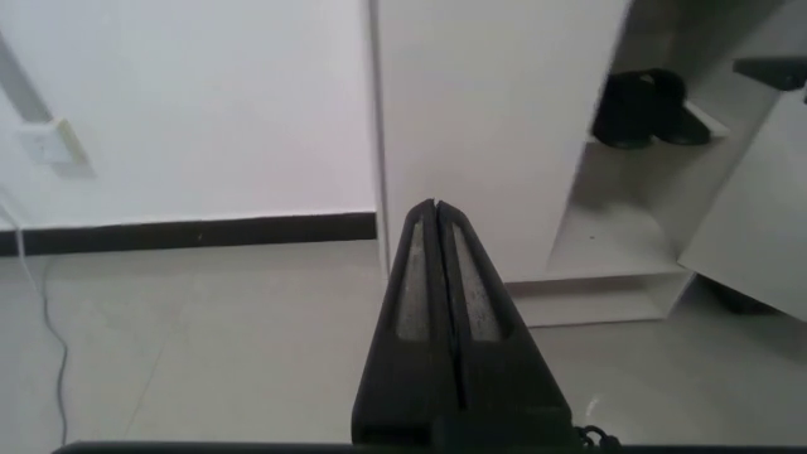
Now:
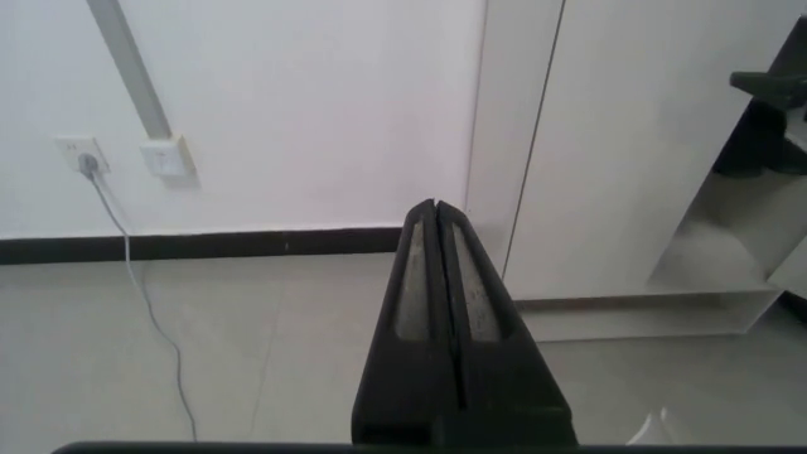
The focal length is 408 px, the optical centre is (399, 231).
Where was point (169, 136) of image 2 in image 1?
[49, 120]
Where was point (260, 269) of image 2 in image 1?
[167, 261]
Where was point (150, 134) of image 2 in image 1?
[25, 117]
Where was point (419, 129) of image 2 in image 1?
[315, 109]
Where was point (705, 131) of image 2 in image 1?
[573, 95]
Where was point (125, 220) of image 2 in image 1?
[19, 212]
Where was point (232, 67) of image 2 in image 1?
[103, 45]
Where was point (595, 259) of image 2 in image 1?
[487, 240]
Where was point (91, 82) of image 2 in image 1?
out of view
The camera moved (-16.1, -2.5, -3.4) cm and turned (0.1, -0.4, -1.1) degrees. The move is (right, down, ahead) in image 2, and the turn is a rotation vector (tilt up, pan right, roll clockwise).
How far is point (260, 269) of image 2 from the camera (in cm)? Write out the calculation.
Same point in image 1: (167, 261)
Lens distortion: small
Without the rotation = (167, 261) rotated by (-0.1, 0.4, 1.1) degrees = (170, 257)
Parallax in x = 170 − 260 = -90 px
Pixels from centre = 170 − 399 = -229 px
Depth = (focal length × move right − pixels from centre × move ahead) / parallax = (408 × (-16.1) − (-229) × (-3.4)) / (-90) = (-6568.8 − 778.6) / (-90) = -7347.4 / (-90) = 81.6 cm
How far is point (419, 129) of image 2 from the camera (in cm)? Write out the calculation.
Same point in image 1: (315, 109)
Lens distortion: small
Without the rotation = (315, 109) rotated by (-0.1, 0.4, 1.1) degrees = (320, 108)
Parallax in x = 320 − 419 = -99 px
Pixels from centre = 320 − 399 = -79 px
Depth = (focal length × move right − pixels from centre × move ahead) / parallax = (408 × (-16.1) − (-79) × (-3.4)) / (-99) = (-6568.8 − 268.6) / (-99) = -6837.4 / (-99) = 69.1 cm
